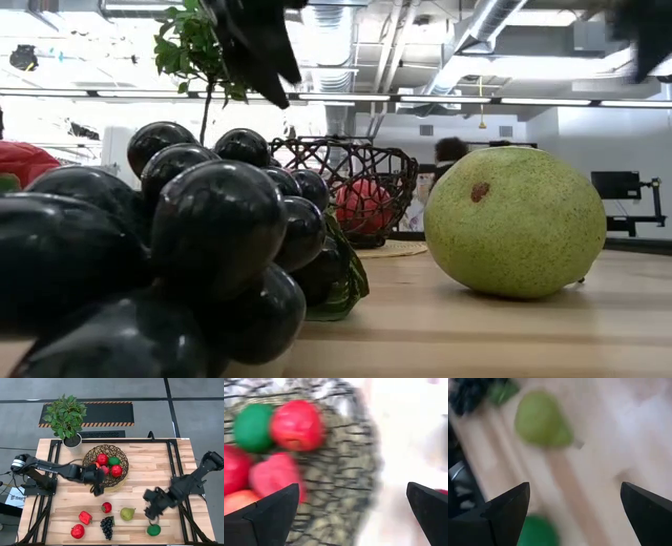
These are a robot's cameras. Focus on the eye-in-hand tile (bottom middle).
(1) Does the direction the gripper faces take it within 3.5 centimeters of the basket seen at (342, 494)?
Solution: No.
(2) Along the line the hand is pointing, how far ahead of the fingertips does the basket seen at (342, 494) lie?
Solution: Approximately 133 millimeters.
